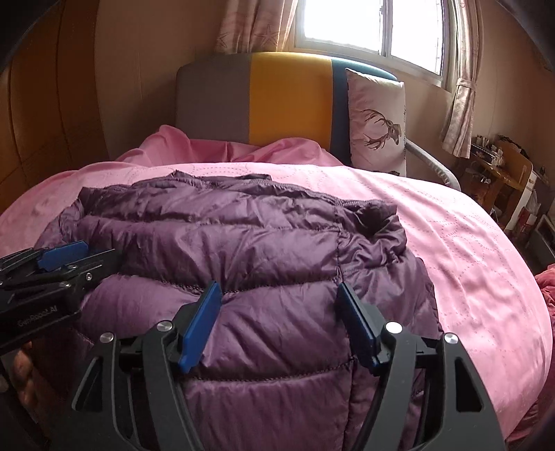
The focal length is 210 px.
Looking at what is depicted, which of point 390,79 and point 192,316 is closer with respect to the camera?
point 192,316

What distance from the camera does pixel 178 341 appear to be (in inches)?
2.69

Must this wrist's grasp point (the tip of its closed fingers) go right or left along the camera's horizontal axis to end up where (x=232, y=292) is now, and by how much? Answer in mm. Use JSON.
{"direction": "left", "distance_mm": 32}

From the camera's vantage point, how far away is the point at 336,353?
0.102 m

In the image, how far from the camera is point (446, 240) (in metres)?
0.276

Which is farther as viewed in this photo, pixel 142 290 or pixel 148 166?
pixel 148 166

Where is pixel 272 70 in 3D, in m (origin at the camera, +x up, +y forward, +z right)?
(0.741, 0.765, -0.021)

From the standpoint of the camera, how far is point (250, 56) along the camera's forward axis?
0.735 metres

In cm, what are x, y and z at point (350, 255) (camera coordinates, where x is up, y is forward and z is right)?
(-1.7, 15.9, 5.7)

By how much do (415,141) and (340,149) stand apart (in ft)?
2.426

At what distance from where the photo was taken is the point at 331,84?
2.603 feet

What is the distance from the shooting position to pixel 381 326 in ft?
0.248

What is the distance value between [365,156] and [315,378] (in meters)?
0.938

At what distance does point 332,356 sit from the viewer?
0.333 feet

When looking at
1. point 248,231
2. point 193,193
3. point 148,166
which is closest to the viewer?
point 248,231

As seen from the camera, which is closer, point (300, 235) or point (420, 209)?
point (300, 235)

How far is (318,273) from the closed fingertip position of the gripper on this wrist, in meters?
0.032

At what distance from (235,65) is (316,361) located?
1092 mm

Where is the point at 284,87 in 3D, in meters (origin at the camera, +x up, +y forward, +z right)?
(0.662, 0.801, 0.033)

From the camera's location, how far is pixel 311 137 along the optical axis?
36.23 inches

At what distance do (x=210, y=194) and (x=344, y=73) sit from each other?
97.7 cm

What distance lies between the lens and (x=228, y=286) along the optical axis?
5.55 inches

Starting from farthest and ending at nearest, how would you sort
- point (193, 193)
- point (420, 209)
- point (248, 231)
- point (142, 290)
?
point (420, 209) → point (193, 193) → point (248, 231) → point (142, 290)

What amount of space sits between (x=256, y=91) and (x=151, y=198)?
86.2cm

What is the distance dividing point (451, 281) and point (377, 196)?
203 mm

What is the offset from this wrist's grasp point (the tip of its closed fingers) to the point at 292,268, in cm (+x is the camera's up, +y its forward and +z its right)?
(1.3, 1.3, 1.0)

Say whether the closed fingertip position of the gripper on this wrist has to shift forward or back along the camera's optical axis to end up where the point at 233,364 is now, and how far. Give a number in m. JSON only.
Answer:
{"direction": "back", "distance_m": 0.033}
